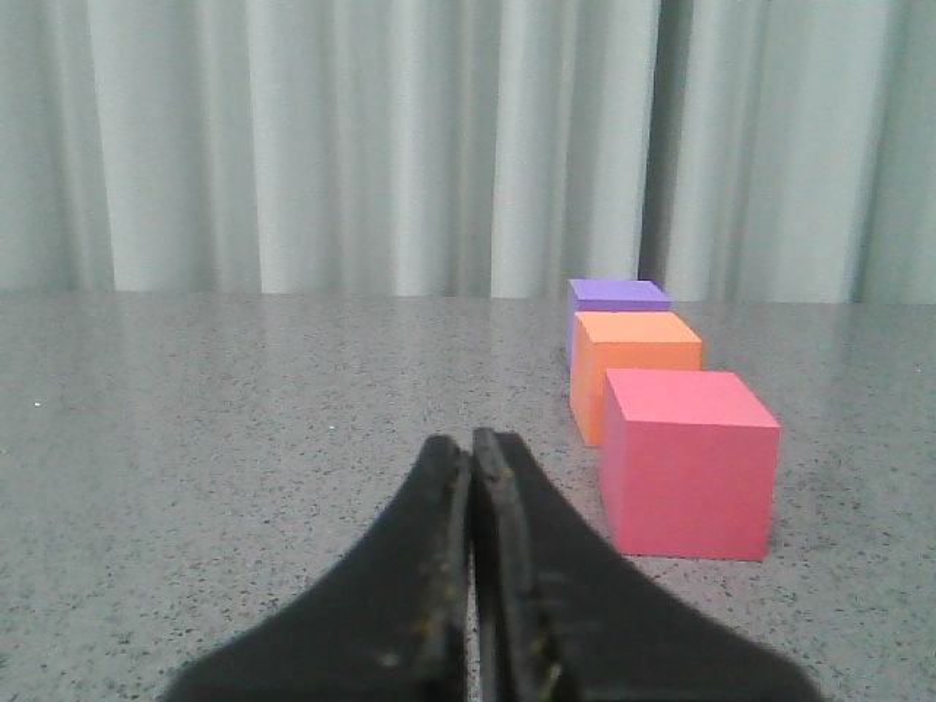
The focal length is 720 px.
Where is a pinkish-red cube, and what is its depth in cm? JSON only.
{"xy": [691, 445], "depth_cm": 28.3}
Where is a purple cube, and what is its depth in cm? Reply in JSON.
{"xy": [590, 296], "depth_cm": 48.1}
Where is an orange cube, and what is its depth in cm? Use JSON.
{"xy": [612, 340], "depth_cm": 37.8}
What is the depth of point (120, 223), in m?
0.690
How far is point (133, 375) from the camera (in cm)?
49.3
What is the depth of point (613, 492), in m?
0.312
